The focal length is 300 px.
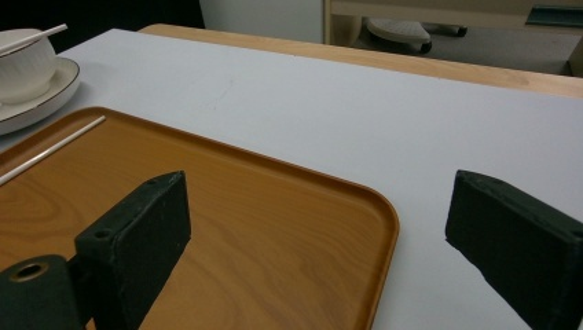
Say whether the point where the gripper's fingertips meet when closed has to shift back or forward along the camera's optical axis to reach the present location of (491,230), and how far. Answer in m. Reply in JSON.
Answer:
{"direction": "back", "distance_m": 0.032}

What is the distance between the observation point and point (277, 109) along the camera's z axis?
342mm

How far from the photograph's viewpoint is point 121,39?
0.54 m

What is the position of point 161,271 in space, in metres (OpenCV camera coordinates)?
(-0.033, 0.027, 0.076)

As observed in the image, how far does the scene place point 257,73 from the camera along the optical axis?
409mm

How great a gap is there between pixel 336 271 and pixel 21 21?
56.01 inches

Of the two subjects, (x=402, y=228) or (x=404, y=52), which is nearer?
(x=402, y=228)

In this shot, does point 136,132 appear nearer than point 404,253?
No

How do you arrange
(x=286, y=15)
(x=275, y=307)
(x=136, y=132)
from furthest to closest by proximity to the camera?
1. (x=286, y=15)
2. (x=136, y=132)
3. (x=275, y=307)

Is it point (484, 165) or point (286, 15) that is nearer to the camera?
point (484, 165)

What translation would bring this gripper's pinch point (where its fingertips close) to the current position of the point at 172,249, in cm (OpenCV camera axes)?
(-4.2, 1.7, -3.0)

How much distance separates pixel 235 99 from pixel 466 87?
27.4cm

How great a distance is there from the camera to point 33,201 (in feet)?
0.86

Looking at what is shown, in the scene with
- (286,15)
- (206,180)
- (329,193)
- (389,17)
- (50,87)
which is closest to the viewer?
(329,193)

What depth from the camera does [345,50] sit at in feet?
1.54

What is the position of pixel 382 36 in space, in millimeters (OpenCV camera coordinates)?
(500, -697, 1618)

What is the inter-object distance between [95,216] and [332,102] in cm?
25.8

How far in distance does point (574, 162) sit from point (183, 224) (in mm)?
318

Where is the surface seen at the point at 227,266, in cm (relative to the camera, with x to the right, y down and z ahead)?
(-4.4, 7.0, 20.5)

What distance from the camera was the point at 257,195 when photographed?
250 mm

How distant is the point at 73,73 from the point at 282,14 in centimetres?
124.4

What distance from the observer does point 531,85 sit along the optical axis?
0.36m

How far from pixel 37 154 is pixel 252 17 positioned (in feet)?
4.70

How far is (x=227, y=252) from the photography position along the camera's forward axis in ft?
0.70

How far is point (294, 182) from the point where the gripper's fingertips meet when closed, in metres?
0.14

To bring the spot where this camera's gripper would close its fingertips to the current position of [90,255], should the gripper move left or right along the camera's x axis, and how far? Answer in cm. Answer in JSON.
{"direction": "left", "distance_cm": 4.9}

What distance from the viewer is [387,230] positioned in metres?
0.22
